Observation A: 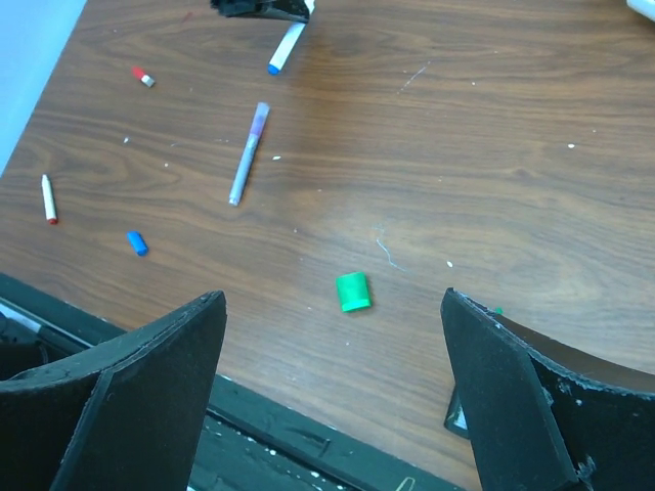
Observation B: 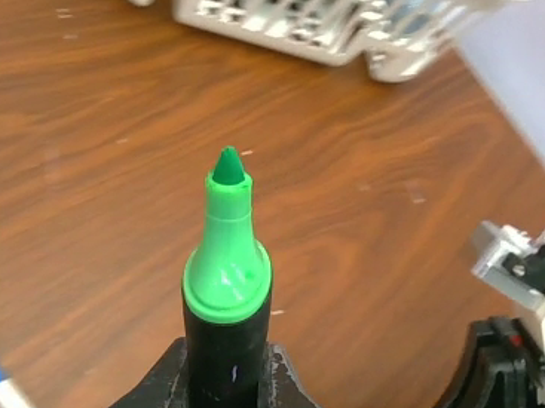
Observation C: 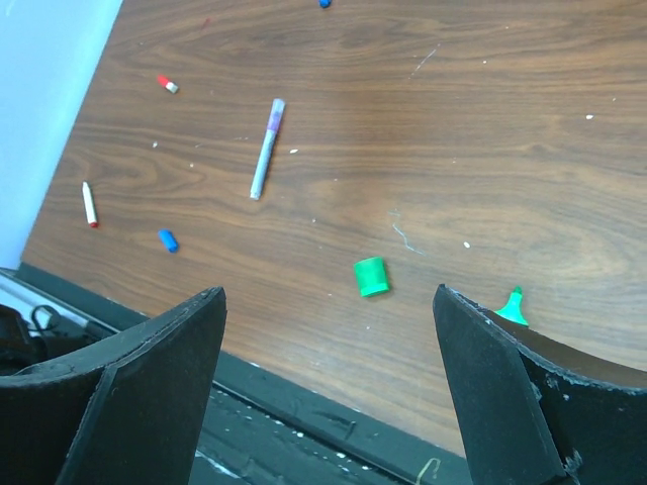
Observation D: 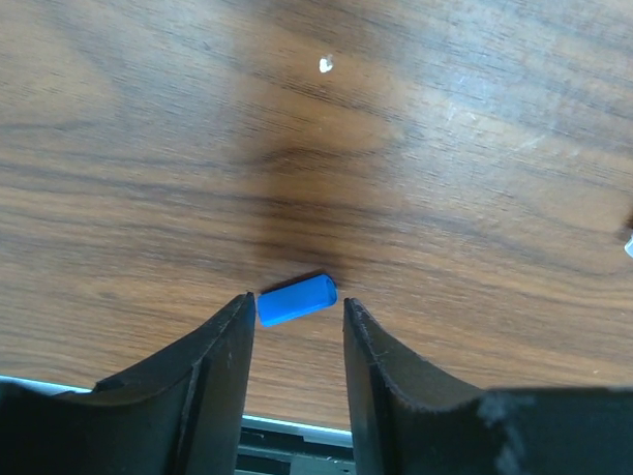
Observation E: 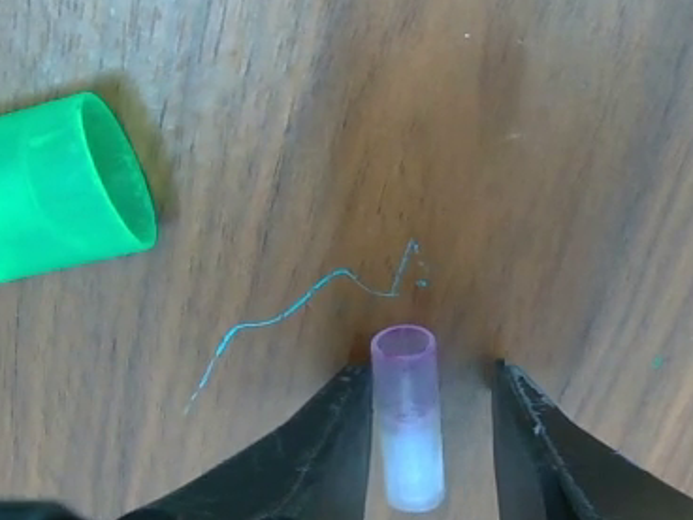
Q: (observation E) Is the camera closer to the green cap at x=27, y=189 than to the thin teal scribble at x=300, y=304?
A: yes
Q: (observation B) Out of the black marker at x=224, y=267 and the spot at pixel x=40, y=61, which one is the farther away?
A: spot at pixel x=40, y=61
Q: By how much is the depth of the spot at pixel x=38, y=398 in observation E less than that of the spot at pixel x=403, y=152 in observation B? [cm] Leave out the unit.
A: 43.7
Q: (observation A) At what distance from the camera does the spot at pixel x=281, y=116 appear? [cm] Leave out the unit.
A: 44.2
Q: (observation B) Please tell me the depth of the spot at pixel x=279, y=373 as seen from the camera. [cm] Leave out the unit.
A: 11.3
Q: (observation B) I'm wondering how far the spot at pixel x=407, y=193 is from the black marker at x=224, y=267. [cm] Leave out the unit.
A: 48.9
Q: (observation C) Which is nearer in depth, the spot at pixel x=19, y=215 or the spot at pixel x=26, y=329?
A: spot at pixel x=26, y=329
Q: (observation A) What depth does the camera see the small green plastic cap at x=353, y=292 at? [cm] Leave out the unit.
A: 34.7
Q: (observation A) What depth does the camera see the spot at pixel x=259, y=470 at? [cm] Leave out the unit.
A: 34.6
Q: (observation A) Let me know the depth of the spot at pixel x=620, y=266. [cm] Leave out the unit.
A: 29.7
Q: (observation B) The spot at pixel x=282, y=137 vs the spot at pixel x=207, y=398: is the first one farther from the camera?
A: yes
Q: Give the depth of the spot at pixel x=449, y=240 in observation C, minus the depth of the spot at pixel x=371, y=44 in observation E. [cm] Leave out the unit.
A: 21.9
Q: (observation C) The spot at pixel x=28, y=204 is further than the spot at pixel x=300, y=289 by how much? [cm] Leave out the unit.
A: 26.0
